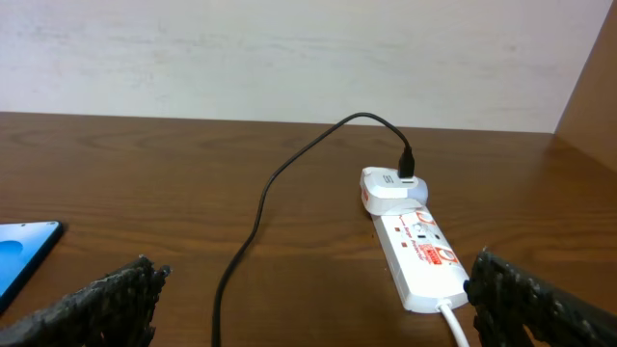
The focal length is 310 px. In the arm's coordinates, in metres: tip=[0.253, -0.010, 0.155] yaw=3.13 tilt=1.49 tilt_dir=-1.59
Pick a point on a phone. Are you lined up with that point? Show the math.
Phone: at (29, 239)
Spot straight below the gripper: below the image
Offset right in the image ≈ -0.272 m
Offset up in the image ≈ 0.171 m
Image right, in the arm's axes = (cos(yaw), sin(yaw)) = (cos(3.13), sin(3.13)) = (-1.000, 0.012)
Image up, in the arm's axes = (-sin(yaw), cos(yaw)) = (-0.012, -1.000)
Move = offset right × image right + offset up × image up = -0.272 × (-1.000, 0.012) + 0.171 × (-0.012, -1.000) = (0.270, -0.174) m
New position = tip + move = (0.253, -0.010) + (0.270, -0.174) = (0.523, -0.184) m
Distance to move = √(0.270² + (-0.174)²) = 0.321 m
Lined up (within 0.02 m)? 0.321 ≥ 0.02, so no
